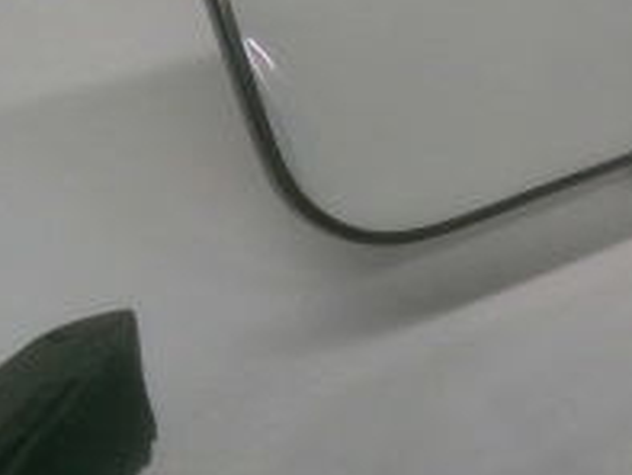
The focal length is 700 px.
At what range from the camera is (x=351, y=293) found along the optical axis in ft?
0.623

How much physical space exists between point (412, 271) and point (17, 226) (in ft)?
0.397

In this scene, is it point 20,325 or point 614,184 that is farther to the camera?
point 614,184

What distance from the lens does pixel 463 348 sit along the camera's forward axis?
0.566ft

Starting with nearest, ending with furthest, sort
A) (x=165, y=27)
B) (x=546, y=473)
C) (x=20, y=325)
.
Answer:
(x=546, y=473) < (x=20, y=325) < (x=165, y=27)

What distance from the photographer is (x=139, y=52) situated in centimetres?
28.9

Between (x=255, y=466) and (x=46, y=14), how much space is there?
0.239m

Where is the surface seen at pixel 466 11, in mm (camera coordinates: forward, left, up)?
(168, -37, 54)

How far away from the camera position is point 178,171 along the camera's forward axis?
9.23 inches

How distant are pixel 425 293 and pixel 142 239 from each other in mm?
86

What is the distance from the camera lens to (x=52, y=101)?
0.269m

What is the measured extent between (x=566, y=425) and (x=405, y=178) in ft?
0.226

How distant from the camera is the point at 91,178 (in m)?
0.235

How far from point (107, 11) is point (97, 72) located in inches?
1.87

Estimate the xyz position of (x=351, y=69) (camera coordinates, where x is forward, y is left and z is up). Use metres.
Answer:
(0.160, -0.008, 0.038)

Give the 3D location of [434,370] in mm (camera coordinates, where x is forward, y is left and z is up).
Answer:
(168, -30, -33)

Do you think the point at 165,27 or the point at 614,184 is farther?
the point at 165,27

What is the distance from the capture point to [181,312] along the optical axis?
0.190 m

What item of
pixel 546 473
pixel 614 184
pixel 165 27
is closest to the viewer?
pixel 546 473

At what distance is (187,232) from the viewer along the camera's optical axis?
0.698 feet

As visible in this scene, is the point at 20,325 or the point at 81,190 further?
the point at 81,190

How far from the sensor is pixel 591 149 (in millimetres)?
179
